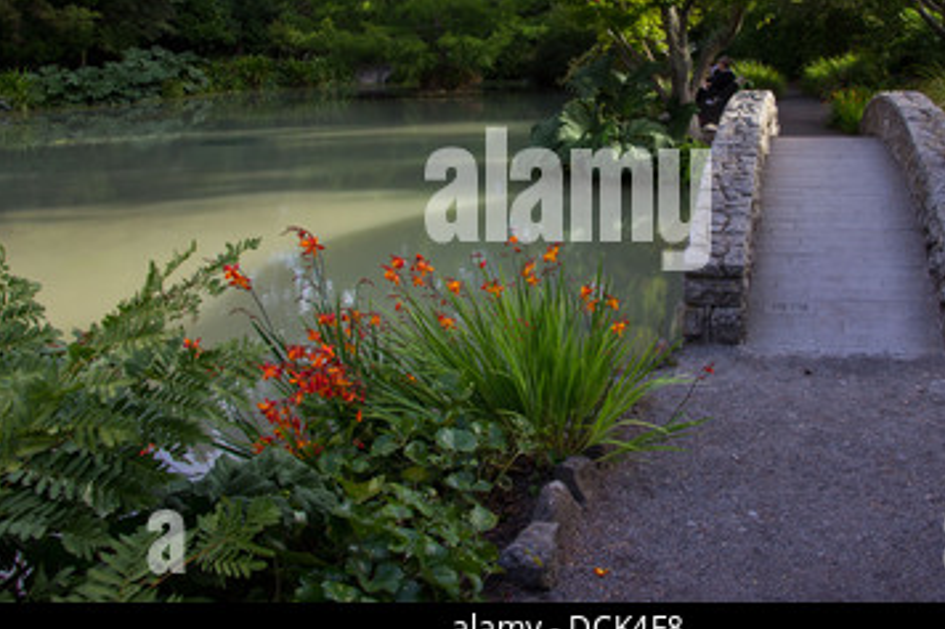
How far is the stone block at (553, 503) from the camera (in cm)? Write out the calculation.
Opposite edges: (533, 507), (581, 507)
Real span ≈ 16.2 cm
Span in pixels = 581 - 533 = 48 px
Focal length ≈ 930 px
Distance = focal length × real span / span in pixels = 930 × 16.2 / 48 = 313.9 cm
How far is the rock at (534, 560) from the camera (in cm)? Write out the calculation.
Opposite edges: (532, 521), (532, 591)
Real span ≈ 20.9 cm
Span in pixels = 591 - 521 = 70 px
Distance = focal length × real span / span in pixels = 930 × 20.9 / 70 = 277.7 cm
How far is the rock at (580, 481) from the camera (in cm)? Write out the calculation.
Opposite edges: (559, 464), (592, 501)
Real span ≈ 18.1 cm
Span in pixels = √((592 - 559)² + (501 - 464)²) = 50 px
Distance = focal length × real span / span in pixels = 930 × 18.1 / 50 = 336.7 cm
